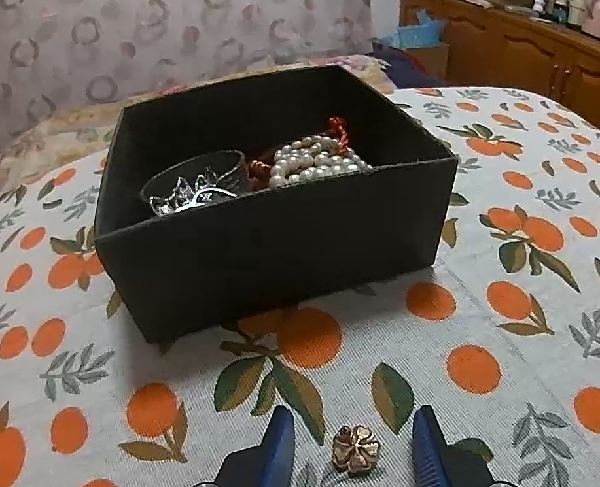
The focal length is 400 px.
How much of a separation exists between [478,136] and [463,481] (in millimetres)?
267

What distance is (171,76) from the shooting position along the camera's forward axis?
1.85 metres

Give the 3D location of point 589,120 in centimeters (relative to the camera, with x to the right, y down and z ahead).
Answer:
(97.2, -48.7, 109.9)

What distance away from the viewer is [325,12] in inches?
73.75

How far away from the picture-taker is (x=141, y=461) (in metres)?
0.12

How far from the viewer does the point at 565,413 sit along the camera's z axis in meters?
0.12

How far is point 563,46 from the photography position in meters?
1.11

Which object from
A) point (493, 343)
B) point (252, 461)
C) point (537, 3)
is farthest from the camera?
point (537, 3)

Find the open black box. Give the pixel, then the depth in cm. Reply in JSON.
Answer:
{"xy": [284, 239], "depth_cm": 13.9}

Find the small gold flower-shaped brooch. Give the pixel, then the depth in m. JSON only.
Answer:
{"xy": [356, 448], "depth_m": 0.111}

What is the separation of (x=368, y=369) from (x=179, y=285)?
74 mm

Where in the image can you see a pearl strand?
(320, 164)

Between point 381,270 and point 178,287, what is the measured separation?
0.269ft

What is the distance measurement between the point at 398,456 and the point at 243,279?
82mm

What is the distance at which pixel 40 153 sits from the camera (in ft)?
3.17

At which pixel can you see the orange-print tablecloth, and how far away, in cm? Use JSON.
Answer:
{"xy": [519, 331], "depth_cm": 14.5}

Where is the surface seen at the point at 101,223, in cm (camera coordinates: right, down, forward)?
(-6.6, -0.9, 12.2)

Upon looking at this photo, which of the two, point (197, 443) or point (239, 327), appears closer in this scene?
point (197, 443)

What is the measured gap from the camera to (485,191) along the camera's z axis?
0.22 m

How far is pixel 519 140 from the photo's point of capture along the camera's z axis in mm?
278

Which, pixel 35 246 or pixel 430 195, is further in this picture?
pixel 35 246
